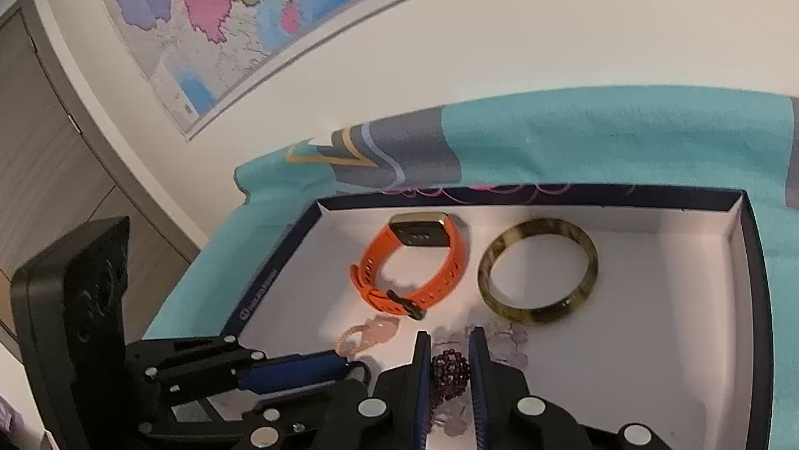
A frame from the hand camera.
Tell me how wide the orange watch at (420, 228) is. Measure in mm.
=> around 65 millimeters
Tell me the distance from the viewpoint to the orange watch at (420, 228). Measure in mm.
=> around 206 millimeters
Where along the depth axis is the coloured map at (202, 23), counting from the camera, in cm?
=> around 27.8 centimeters
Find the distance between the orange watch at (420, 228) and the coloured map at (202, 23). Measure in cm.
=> around 39.9 centimeters
